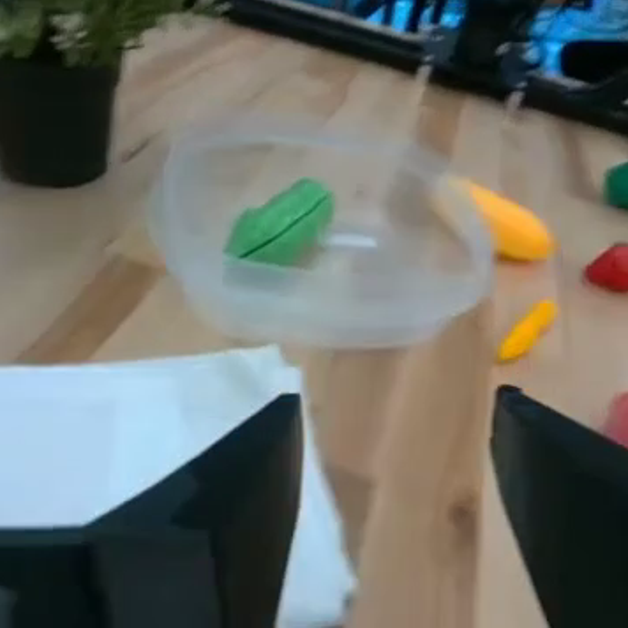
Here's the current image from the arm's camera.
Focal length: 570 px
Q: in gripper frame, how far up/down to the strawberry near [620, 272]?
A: 1.8 in down
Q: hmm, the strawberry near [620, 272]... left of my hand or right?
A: right
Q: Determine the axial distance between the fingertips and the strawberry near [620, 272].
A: about 10.6 in
